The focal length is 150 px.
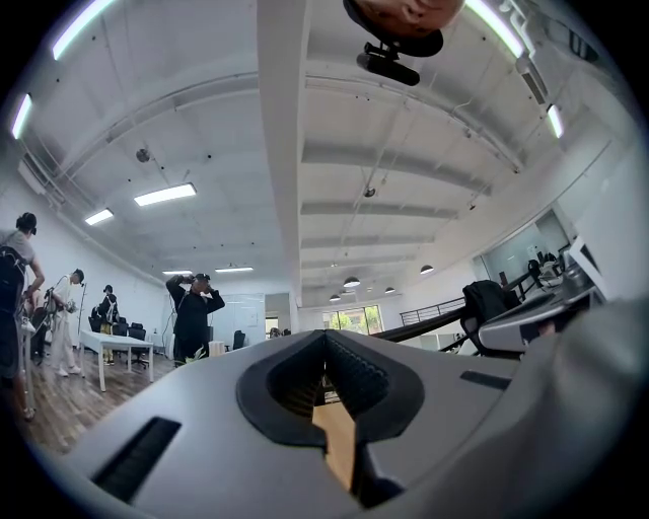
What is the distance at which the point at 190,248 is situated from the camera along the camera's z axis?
4.244 meters

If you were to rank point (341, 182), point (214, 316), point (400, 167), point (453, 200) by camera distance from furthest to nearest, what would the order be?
point (214, 316) → point (453, 200) → point (341, 182) → point (400, 167)

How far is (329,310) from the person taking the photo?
6551 millimetres

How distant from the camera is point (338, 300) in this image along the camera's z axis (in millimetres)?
6737

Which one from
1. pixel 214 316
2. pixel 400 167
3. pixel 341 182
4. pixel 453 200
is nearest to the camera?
pixel 400 167

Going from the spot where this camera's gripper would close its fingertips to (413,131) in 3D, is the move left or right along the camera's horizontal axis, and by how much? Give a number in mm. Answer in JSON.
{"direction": "right", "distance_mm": 1524}

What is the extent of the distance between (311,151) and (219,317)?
19.051 feet

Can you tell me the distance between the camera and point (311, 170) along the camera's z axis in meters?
2.714

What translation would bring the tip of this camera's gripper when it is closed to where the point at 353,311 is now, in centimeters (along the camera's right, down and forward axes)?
(132.3, 240.7, 653.8)

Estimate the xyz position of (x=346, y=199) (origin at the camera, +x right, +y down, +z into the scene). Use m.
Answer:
(0.540, -1.417, 3.551)

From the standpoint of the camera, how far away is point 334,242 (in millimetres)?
5059

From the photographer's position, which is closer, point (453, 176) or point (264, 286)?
point (453, 176)

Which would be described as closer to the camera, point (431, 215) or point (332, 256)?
point (431, 215)

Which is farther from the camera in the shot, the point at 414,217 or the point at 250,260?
the point at 250,260

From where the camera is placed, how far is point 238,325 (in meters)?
4.747

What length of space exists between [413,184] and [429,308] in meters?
5.147

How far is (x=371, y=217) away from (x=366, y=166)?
6.069 ft

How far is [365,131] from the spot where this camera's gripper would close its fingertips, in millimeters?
2900

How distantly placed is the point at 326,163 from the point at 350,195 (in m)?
1.257

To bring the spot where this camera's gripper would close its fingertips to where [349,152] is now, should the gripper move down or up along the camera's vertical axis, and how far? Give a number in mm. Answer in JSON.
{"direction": "up", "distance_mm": 1902}

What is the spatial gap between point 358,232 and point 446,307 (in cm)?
470.0

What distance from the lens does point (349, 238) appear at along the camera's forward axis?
16.667ft

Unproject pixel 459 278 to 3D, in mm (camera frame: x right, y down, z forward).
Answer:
(5135, 786, 4652)

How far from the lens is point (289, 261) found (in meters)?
2.445

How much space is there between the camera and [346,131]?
200.4 cm

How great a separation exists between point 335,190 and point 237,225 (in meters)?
2.673

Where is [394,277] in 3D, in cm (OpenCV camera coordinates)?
(359.5, 100.1, 731.7)
